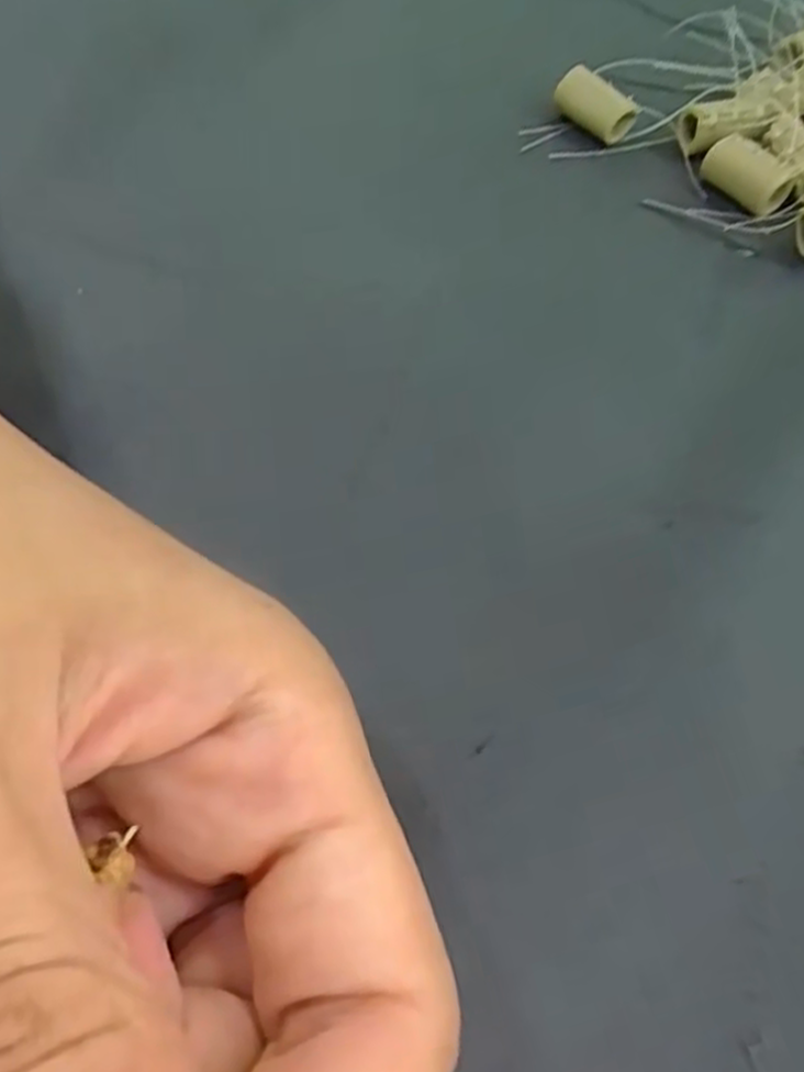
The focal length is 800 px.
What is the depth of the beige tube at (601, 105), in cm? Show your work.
Edge pixels: (558, 81), (628, 131)
Actual size: about 2.2 cm
Apparent size = sqrt((628 - 558)^2 + (131 - 81)^2) = 86 px
Distance from the camera = focal length * actual size / apparent size = 800 * 2.2 / 86 = 20.5 cm
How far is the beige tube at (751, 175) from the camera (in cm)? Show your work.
Edge pixels: (709, 148), (784, 201)
Actual size: about 2.3 cm
Apparent size = sqrt((784 - 709)^2 + (201 - 148)^2) = 92 px
Distance from the camera = focal length * actual size / apparent size = 800 * 2.3 / 92 = 20.0 cm
